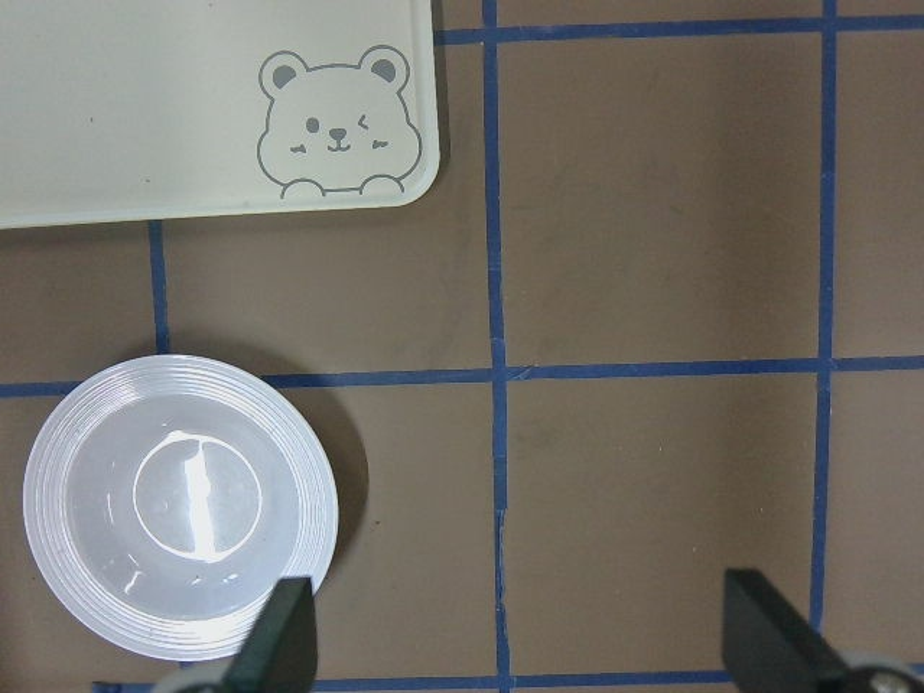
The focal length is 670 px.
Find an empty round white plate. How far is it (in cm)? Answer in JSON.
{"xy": [49, 506], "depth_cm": 47.5}
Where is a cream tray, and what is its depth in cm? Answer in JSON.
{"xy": [145, 117], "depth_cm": 47.4}
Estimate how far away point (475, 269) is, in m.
0.49
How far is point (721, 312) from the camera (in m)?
0.49
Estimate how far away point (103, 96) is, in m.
0.47
